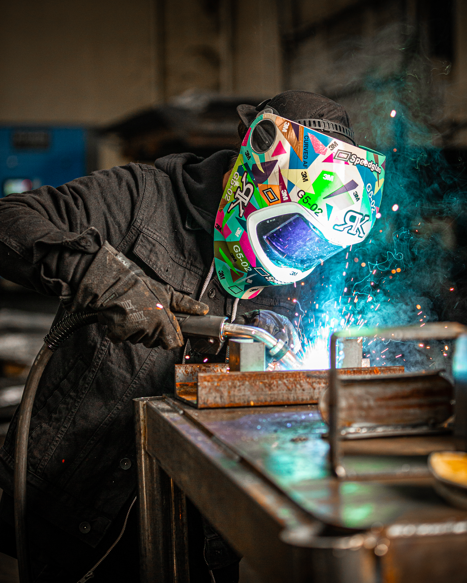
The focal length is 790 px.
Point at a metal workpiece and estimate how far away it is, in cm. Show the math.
Location: (255, 384)
Opposite edges: (175, 387), (402, 372)
Span in pixels = sqrt((402 - 175)**2 + (387 - 372)**2) = 227 px
Actual span ~ 36.5 cm
Distance from the camera = focal length * actual span / span in pixels = 790 * 36.5 / 227 = 127.0 cm
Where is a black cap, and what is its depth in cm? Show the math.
Location: (297, 110)
Opposite edges: (237, 108), (348, 114)
Span in pixels = sqrt((348 - 237)**2 + (114 - 108)**2) = 111 px
Actual span ~ 21.6 cm
Distance from the camera = focal length * actual span / span in pixels = 790 * 21.6 / 111 = 153.7 cm
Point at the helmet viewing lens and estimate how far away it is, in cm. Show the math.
Location: (293, 242)
Opposite edges: (256, 230), (341, 250)
Span in pixels = sqrt((341 - 256)**2 + (250 - 230)**2) = 87 px
Actual span ~ 16.9 cm
Distance from the camera = focal length * actual span / span in pixels = 790 * 16.9 / 87 = 153.5 cm
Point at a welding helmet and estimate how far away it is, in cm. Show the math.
Location: (293, 202)
Opposite edges: (223, 286), (352, 132)
Span in pixels = sqrt((352 - 223)**2 + (286 - 132)**2) = 201 px
Actual span ~ 38.2 cm
Distance from the camera = focal length * actual span / span in pixels = 790 * 38.2 / 201 = 150.1 cm
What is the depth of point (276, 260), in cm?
155.7
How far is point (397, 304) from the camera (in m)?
1.971
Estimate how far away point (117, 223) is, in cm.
155.3
